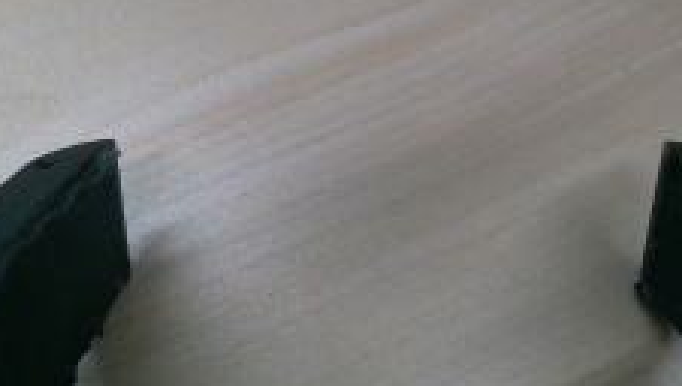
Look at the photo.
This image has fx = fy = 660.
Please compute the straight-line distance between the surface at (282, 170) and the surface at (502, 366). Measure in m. It comes to 0.05 m.
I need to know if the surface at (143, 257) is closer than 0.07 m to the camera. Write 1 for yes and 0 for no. 0
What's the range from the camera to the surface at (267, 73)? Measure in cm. Around 12 cm.
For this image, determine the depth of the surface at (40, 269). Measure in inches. I'd say 3 in.
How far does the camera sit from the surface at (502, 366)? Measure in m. Looks like 0.10 m.
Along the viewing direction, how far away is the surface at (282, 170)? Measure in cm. The camera is 11 cm from the surface at (282, 170).
